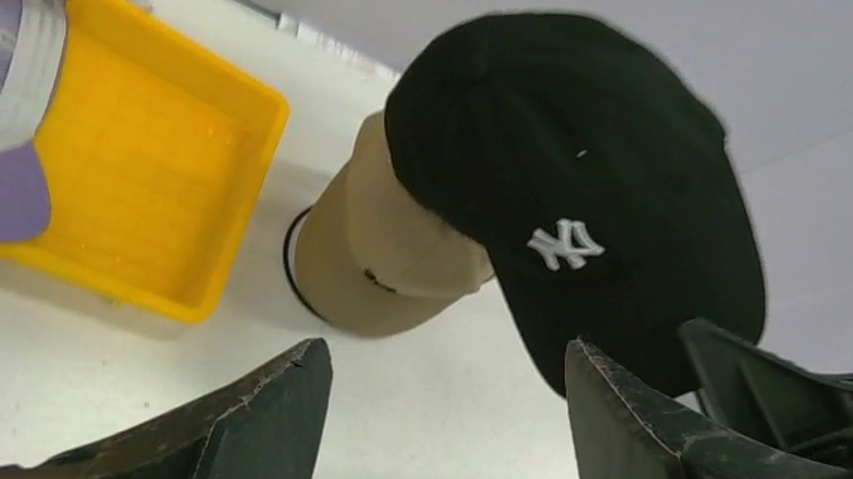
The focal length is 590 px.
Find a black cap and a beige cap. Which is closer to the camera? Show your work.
Black cap: at (540, 129), depth ≈ 30.2 cm
Beige cap: at (377, 263), depth ≈ 49.3 cm
Comparison: 30.2 < 49.3
Closer to the camera: black cap
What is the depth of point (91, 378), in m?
0.47
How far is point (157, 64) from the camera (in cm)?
54.7
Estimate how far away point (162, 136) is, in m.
0.55
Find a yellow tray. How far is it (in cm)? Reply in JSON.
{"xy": [157, 139], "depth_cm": 54.4}
